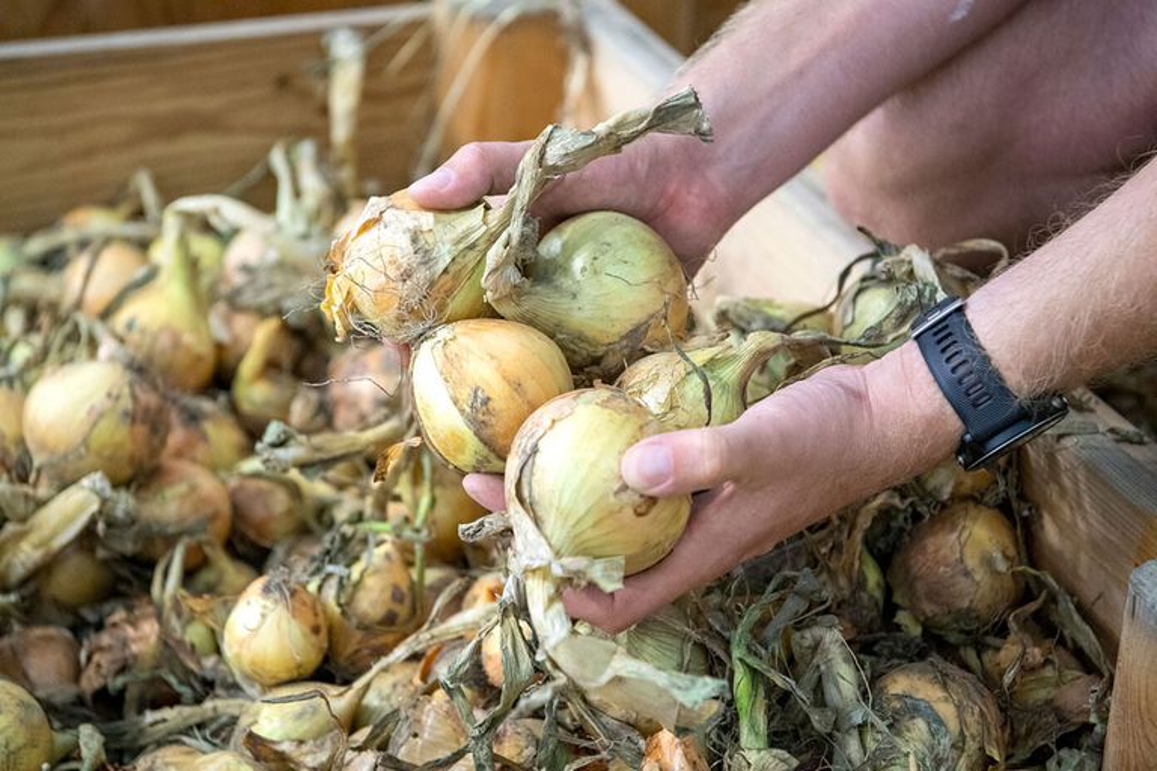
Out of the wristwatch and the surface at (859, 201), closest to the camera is the wristwatch.
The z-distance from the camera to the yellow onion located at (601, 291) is 76 centimeters.
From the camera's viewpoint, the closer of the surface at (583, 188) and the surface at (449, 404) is the surface at (449, 404).
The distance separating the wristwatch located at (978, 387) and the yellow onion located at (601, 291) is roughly 15 centimeters.
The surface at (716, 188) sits 90 centimeters from the camera.
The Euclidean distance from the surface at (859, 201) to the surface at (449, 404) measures 45 centimeters.
